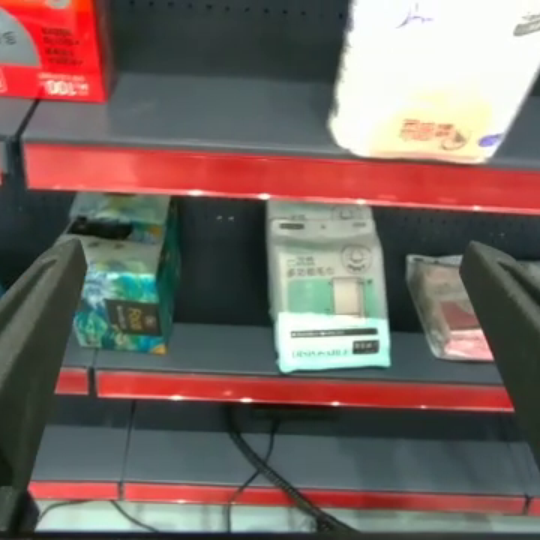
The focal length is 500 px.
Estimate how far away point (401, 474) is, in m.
1.003
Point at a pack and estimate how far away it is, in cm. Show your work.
Location: (443, 75)
Edges: (335, 81), (534, 81)
Size in pixels = 534 - 335 = 199 px
True size ≈ 15.9 cm
Depth = focal length * true size / size in pixels = 500 * 15.9 / 199 = 39.9 cm
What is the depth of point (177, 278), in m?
0.771
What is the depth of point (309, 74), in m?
0.540
